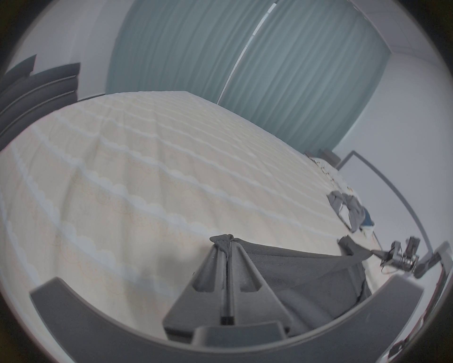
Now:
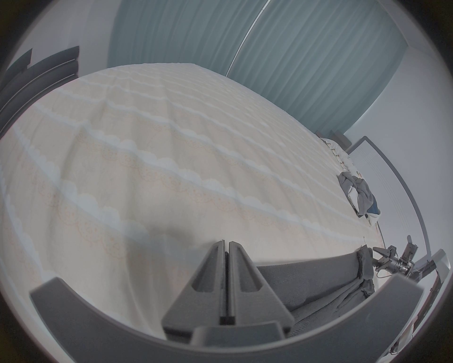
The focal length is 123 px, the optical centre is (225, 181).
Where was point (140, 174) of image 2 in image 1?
[132, 219]
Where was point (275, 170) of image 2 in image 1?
[260, 204]
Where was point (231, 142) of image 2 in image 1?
[217, 180]
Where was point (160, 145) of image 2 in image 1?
[149, 190]
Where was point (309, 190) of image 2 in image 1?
[295, 218]
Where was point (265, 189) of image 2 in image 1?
[249, 225]
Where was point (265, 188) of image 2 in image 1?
[249, 225]
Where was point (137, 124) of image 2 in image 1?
[128, 166]
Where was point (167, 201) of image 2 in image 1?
[156, 245]
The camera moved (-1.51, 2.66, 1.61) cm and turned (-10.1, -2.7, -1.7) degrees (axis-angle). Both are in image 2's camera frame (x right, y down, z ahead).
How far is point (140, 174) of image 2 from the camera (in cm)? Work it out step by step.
Same point in image 1: (132, 219)
Lens distortion: too large to triangulate
Estimated depth ≈ 11.1 cm
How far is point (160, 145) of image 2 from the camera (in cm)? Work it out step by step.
Same point in image 1: (149, 190)
Lens distortion: too large to triangulate
Estimated depth ≈ 14.2 cm
